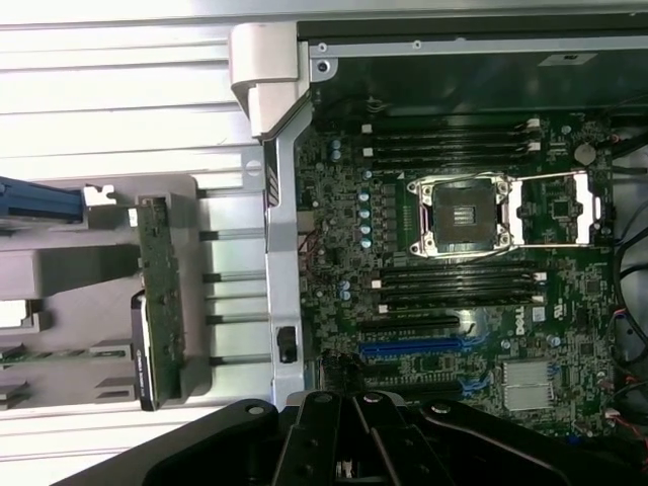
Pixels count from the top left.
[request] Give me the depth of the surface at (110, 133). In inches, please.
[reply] Approx. 14.6 inches
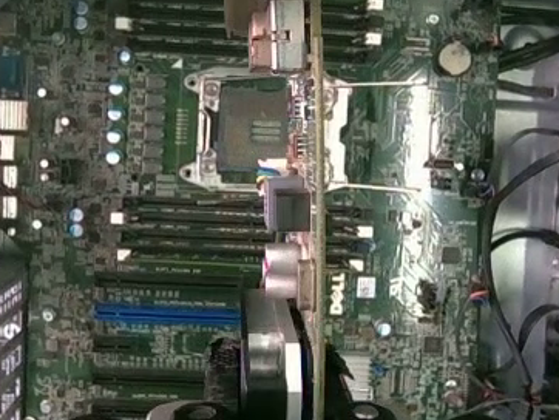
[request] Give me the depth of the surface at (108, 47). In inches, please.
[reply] Approx. 14.1 inches
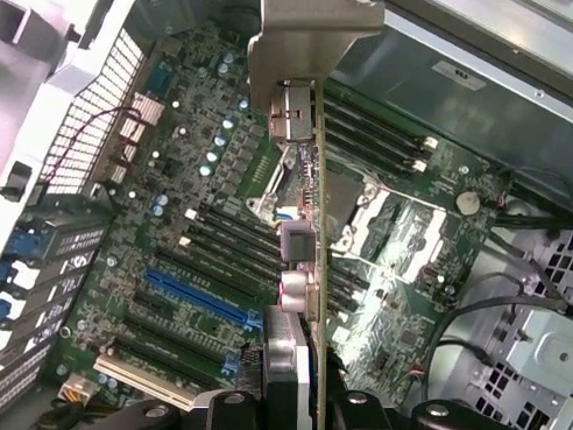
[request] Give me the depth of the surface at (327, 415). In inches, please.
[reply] Approx. 4.5 inches
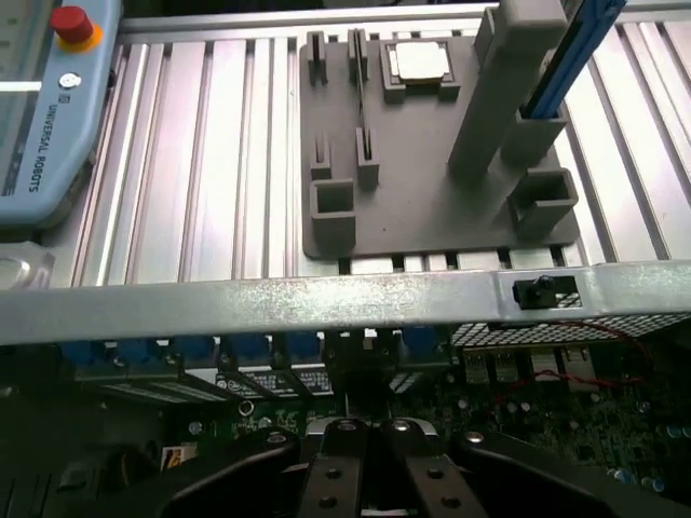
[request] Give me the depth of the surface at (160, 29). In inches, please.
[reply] Approx. 16.5 inches
